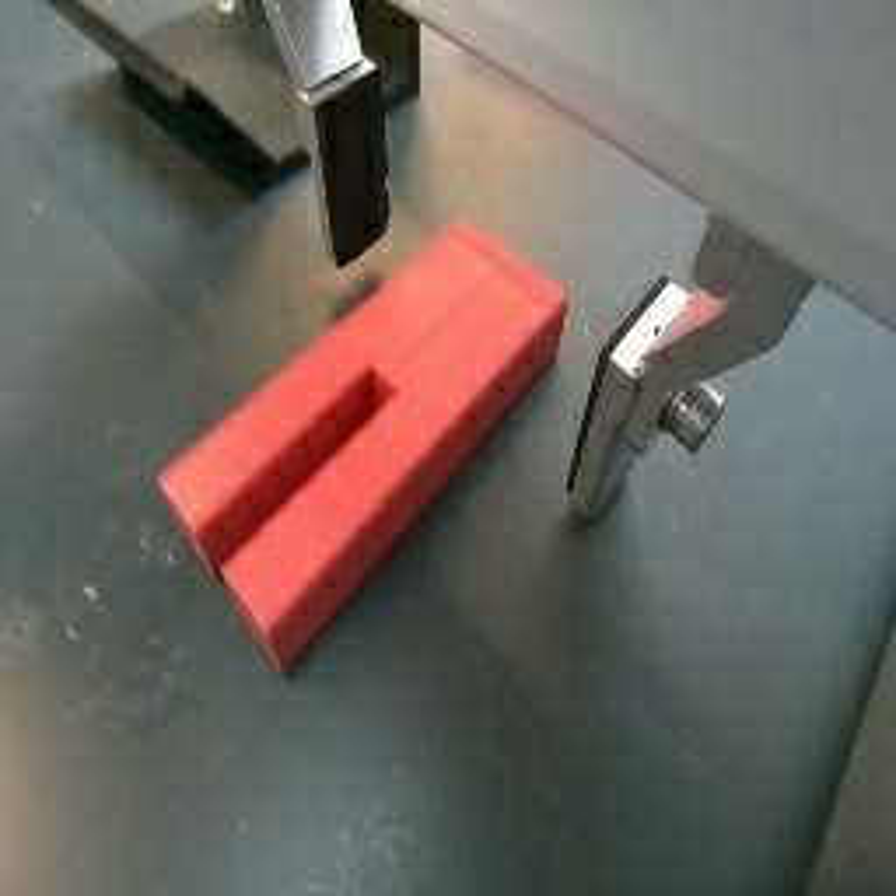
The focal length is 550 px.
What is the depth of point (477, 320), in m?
0.143
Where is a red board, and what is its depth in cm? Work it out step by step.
Location: (460, 330)
Edge pixels: (224, 572), (505, 251)
Size in pixels = √((505 - 224)² + (572 - 251)²) = 427 px
Physical size ≈ 9.9 cm
Distance from the camera = focal length · physical size / size in pixels = 550 · 9.9 / 427 = 12.8 cm
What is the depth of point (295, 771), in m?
0.103
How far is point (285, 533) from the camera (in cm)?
11.1
